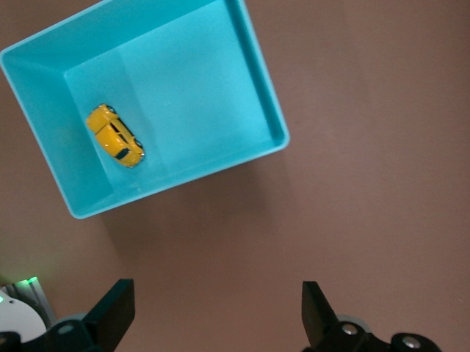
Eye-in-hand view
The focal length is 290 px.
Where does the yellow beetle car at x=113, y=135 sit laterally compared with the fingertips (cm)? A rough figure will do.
18 to the left
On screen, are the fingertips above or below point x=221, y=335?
above
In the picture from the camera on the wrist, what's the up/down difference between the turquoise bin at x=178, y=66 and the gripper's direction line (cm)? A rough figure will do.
21 up
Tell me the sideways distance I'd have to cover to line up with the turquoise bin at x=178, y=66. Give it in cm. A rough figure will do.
8 to the left
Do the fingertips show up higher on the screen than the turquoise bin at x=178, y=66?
no
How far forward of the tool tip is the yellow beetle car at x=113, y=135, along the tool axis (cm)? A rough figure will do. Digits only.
28
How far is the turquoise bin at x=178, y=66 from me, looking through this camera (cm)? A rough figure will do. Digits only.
44
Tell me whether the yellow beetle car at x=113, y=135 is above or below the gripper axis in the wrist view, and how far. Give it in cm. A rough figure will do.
11 up
